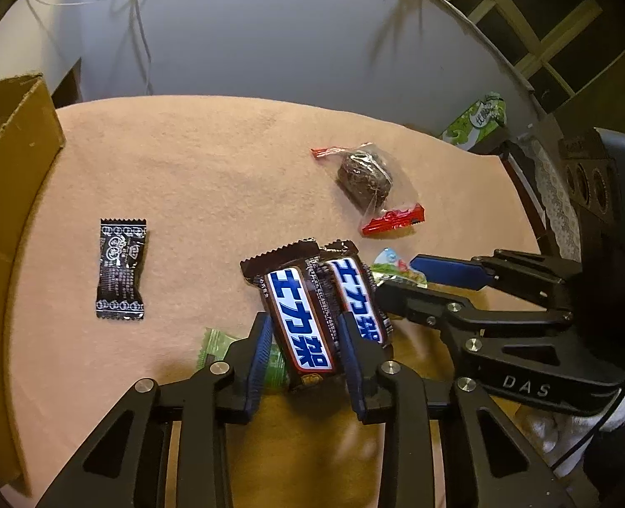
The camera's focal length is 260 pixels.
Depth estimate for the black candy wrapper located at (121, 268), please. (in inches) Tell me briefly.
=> 3.9 in or so.
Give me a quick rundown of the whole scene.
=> A tabletop with a tan cover has several wrapped sweets on it, including brown bars with blue Chinese lettering, a small black packet and a clear wrapper with red ends. Black gripper jaws reach in from the bottom, and another black gripper marked DAS comes in from the right. A cardboard box edge is on the left, and a green-and-white package sits beyond the table at the upper right.
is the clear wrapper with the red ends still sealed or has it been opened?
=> It looks still sealed, with a dark brown piece inside.
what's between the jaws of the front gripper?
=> Brown-wrapped candy bars
